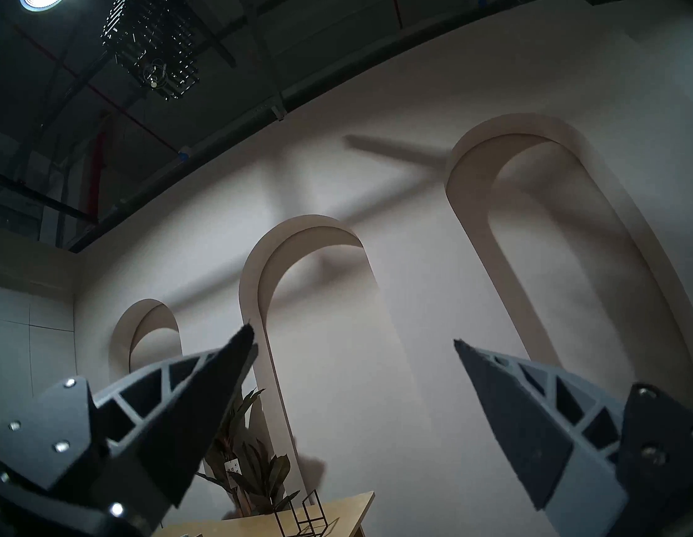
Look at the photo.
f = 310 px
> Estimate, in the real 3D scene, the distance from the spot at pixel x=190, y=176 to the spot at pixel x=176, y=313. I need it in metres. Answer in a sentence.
It comes to 1.03 m.
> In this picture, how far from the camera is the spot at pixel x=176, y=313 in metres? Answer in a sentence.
It's roughly 1.90 m from the lens.
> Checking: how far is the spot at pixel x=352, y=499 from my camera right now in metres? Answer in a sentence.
The spot at pixel x=352, y=499 sits about 1.14 m away.
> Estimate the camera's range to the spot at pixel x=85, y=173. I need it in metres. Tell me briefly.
Approximately 3.40 m.
